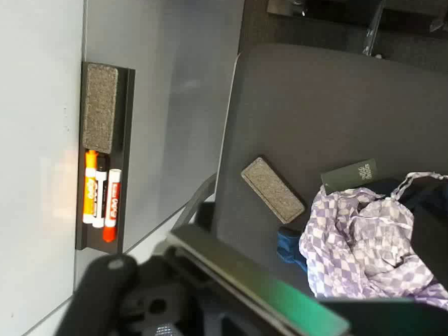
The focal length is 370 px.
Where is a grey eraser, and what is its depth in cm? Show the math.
Location: (274, 188)
Edge pixels: (249, 164), (296, 218)
Size in the image = sqrt((296 - 249)^2 + (218 - 164)^2) = 72 px
Real size ≈ 13.0 cm
Depth = focal length * real size / size in the image = 370 * 13.0 / 72 = 66.8 cm
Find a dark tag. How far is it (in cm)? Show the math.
Location: (349, 176)
Edge pixels: (321, 183), (377, 170)
Size in the image = sqrt((377 - 321)^2 + (183 - 170)^2) = 57 px
Real size ≈ 9.6 cm
Depth = focal length * real size / size in the image = 370 * 9.6 / 57 = 62.3 cm
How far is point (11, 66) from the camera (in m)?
0.419
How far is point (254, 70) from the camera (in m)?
0.649
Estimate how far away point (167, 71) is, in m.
0.829
